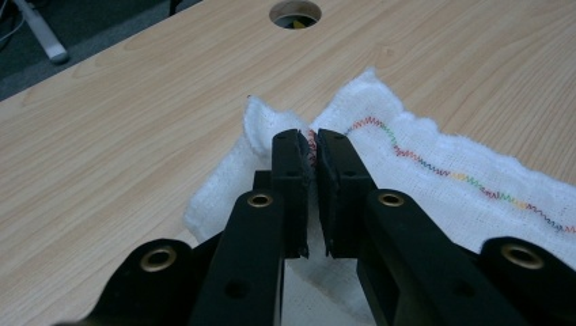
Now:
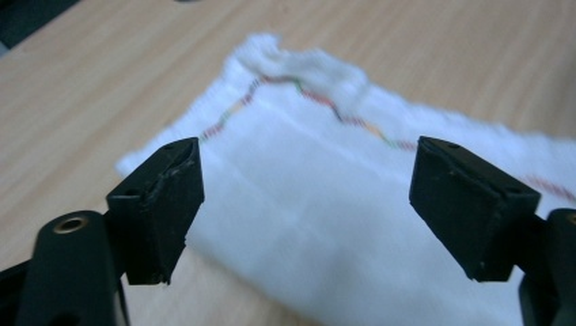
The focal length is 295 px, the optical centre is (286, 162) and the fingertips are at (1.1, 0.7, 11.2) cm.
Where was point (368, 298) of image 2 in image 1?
out of view
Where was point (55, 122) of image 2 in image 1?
[153, 125]
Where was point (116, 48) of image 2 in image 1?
[217, 60]
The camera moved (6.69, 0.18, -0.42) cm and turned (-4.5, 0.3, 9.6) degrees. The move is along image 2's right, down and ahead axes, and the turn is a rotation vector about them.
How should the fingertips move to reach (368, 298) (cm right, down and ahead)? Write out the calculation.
In image 1: out of view, so can't triangulate
Estimated depth ≈ 14.0 cm
Right of the camera = (x - centre x) · depth / focal length = (368 - 286) · 14.0 / 295 = 3.9 cm
Down from the camera = (y - centre y) · depth / focal length = (298 - 162) · 14.0 / 295 = 6.5 cm
Offset = (right, down, depth) - fingertips = (3.9, 6.5, 14.0) - (1.1, 0.7, 11.2) = (2.8, 5.8, 2.8) cm
Is that point where the fingertips would close? no
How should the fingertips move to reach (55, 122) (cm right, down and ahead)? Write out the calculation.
In image 1: (153, 125)
Lens distortion: small
With the camera's turn undone = (153, 125) rotated by (4.5, -0.3, -9.6) degrees = (143, 124)
Disparity in x = 143 - 55 = 88 px
Pixels from centre = 143 - 286 = -143 px
Depth = (focal length · move right - pixels from centre · move ahead) / disparity = (295 · 6.69 - (-143) · (-0.42)) / 88 = (1973.55 - 60.06) / 88 = 1913.49 / 88 = 21.7 cm
Right of the camera ≈ -17.2 cm
Down from the camera ≈ -2.9 cm
Offset = (right, down, depth) - fingertips = (-17.2, -2.9, 21.7) - (1.1, 0.7, 11.2) = (-18.3, -3.6, 10.5) cm
Is that point where the fingertips would close? no
